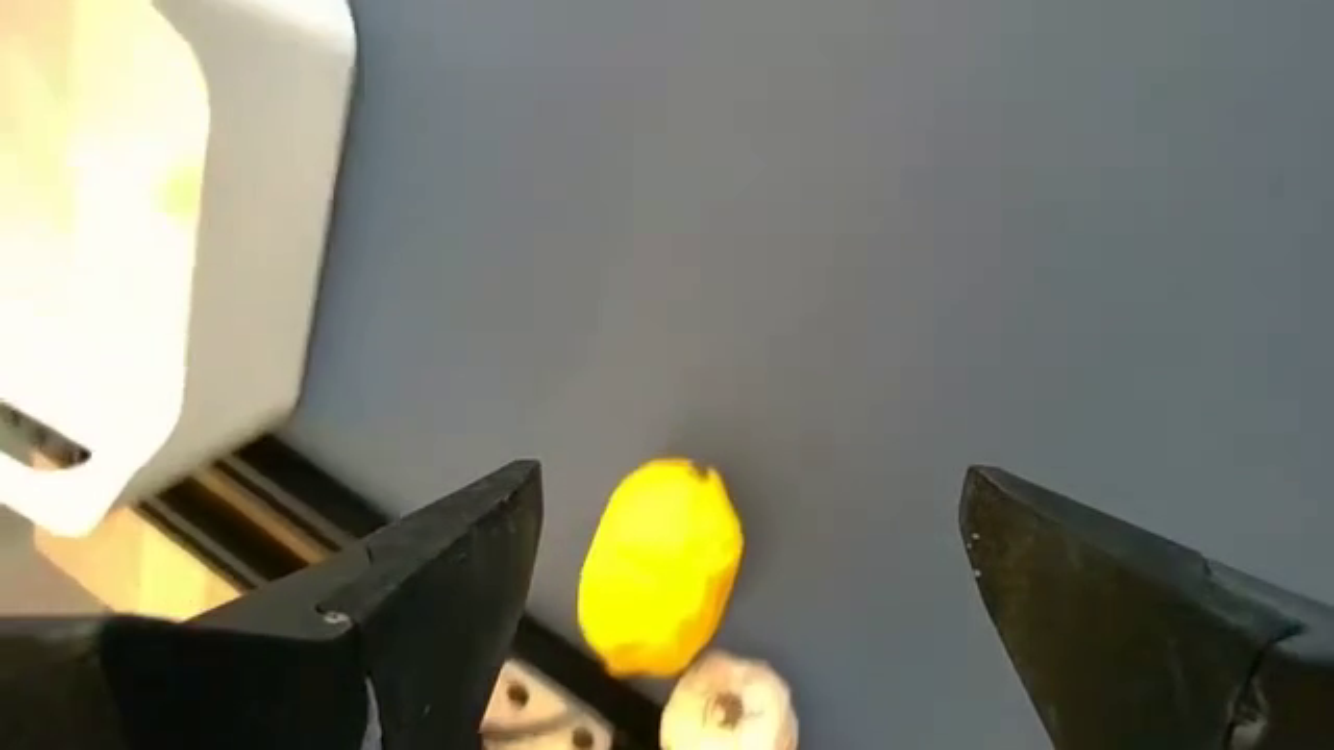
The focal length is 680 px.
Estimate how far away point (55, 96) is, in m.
0.268
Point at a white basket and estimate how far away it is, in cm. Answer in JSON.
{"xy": [174, 96], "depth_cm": 25.5}
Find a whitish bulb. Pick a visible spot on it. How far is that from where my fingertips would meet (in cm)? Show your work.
Where the fingertips would meet: at (735, 501), depth ≈ 11.0 cm
Whitish bulb: at (730, 707), depth ≈ 21.0 cm
Forward = object depth − fingertip depth = 21.0 − 11.0 = 10.0 cm
Right of the fingertips ≈ 0.8 cm
Down from the fingertips ≈ 8.2 cm
Total distance = √(forward² + right² + down²) = √(10.0² + 0.8² + 8.2²) = 13.0 cm
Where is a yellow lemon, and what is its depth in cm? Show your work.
Position in the image: (663, 553)
Opposite edges: (622, 675), (697, 467)
Apparent span = √((697 − 622)² + (675 − 467)²) = 221 px
True span ≈ 6.7 cm
Distance from the camera = focal length × true span ÷ apparent span = 680 × 6.7 ÷ 221 = 20.6 cm
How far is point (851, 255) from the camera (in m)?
0.191
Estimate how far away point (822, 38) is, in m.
0.178
